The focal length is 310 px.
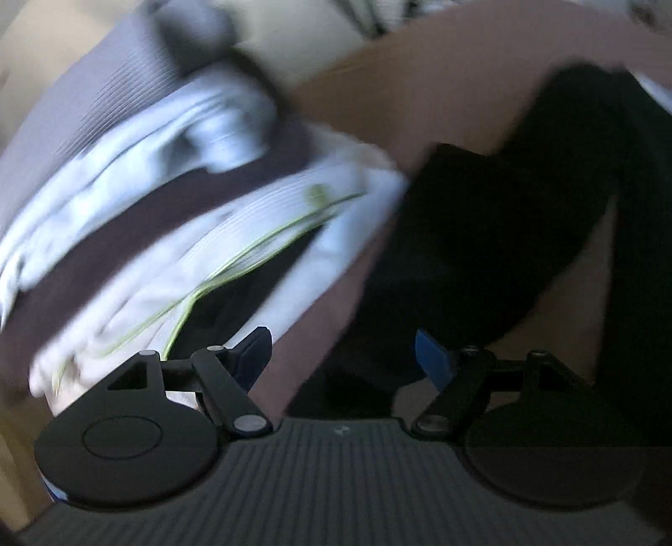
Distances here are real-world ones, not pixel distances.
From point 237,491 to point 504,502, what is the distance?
49mm

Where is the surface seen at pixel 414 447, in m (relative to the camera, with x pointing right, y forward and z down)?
(0.015, 0.056, 0.035)

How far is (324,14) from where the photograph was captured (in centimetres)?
54.6

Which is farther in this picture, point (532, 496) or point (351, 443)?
point (351, 443)

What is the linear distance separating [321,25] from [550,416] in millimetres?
812

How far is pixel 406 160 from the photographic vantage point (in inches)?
13.81

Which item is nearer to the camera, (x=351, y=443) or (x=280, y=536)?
(x=280, y=536)

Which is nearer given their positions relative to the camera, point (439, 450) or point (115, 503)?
point (115, 503)

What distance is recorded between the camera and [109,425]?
0.172 ft

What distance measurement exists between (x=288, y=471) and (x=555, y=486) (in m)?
0.053

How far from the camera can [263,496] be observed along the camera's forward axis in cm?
4.5

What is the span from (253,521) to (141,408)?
42 mm

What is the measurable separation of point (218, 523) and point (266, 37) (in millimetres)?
778

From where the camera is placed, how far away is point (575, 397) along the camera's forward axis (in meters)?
0.061

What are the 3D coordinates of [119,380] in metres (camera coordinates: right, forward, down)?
(-0.069, 0.077, 0.032)

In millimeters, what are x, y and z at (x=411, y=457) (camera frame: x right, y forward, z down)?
(14, 54, 36)

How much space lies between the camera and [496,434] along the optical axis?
0.182 ft

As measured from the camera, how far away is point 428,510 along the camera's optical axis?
41mm

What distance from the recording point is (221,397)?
7.5 cm

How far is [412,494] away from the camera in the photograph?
45mm
